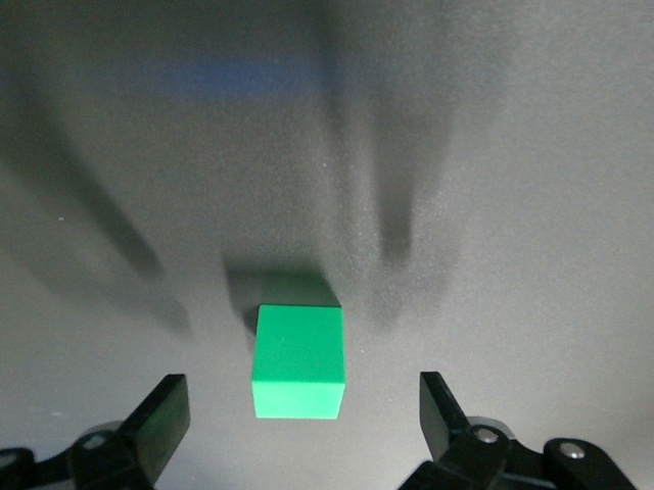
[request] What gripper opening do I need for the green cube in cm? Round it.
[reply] 3
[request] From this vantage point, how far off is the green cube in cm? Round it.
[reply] 15
